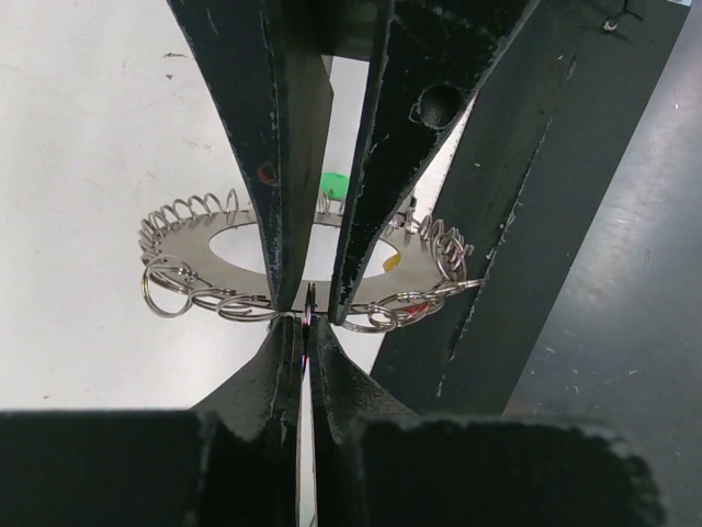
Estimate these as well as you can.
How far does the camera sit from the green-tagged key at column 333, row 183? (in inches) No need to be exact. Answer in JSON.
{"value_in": 14}

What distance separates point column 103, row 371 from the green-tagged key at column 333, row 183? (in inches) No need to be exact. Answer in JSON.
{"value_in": 10}

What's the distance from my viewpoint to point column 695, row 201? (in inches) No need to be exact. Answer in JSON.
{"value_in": 16}

